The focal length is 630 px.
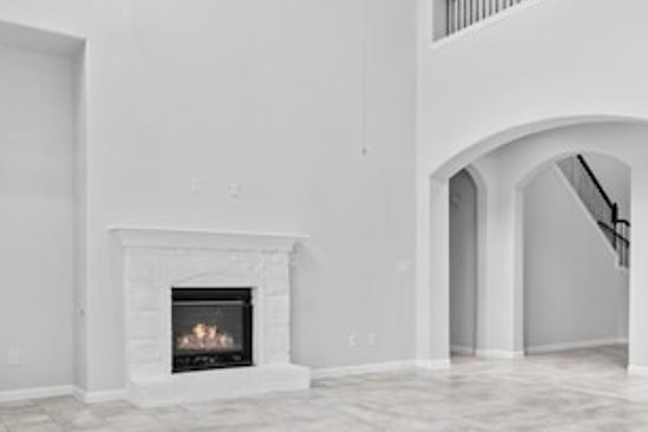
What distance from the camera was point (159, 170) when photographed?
241 inches

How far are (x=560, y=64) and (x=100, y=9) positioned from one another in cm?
431

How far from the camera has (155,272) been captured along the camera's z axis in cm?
587

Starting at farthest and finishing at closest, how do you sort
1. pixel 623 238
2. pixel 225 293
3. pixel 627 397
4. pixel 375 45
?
pixel 623 238 → pixel 375 45 → pixel 225 293 → pixel 627 397

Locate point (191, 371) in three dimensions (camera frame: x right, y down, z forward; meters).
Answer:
(-1.23, 1.48, 5.98)

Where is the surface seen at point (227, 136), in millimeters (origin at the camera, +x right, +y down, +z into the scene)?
(-930, -766, 6501)

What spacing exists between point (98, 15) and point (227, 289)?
8.90 ft

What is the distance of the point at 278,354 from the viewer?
6426 mm

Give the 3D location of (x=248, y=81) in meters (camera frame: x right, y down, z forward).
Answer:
(-0.74, -1.34, 6.69)

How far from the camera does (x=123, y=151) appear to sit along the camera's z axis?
234 inches

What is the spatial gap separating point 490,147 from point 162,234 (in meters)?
3.72

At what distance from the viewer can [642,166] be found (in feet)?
23.7

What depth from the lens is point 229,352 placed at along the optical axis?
21.0 ft

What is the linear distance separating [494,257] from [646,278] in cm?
212

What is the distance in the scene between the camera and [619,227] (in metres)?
10.7

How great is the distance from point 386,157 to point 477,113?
1179 millimetres

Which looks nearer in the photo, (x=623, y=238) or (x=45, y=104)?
(x=45, y=104)

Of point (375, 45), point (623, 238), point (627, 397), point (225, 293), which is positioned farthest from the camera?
point (623, 238)

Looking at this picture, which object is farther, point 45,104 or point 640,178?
point 640,178

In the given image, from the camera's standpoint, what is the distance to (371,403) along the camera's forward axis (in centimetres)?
532

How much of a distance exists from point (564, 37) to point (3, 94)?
5.22 m

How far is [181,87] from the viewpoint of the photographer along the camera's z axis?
20.7 ft
